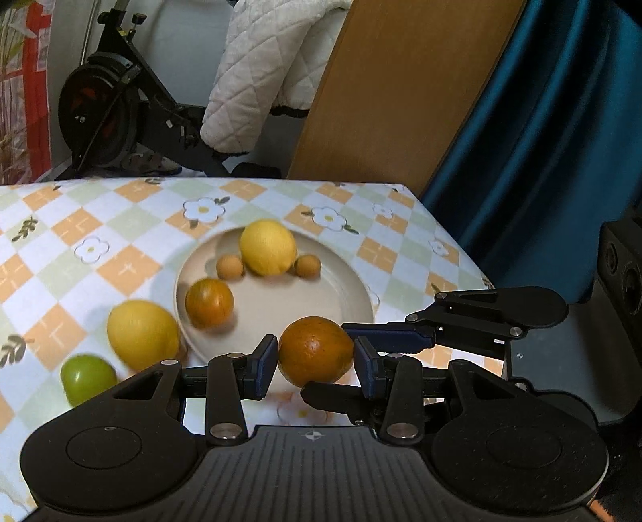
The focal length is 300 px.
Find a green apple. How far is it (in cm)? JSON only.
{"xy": [87, 378], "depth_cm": 15.4}
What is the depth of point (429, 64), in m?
0.45
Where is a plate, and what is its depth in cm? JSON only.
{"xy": [353, 293], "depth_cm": 32.5}
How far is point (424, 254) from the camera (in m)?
0.46
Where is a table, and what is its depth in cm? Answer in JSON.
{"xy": [60, 249], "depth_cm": 24.8}
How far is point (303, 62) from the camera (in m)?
0.62
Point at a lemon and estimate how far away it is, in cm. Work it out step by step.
Pixel: (268, 247)
Endpoints: (260, 220), (276, 276)
Size in the image = sqrt((276 - 260)^2 + (276 - 220)^2) = 58 px
True size: about 5.9 cm
Depth = focal length * true size / size in the image = 300 * 5.9 / 58 = 30.5 cm
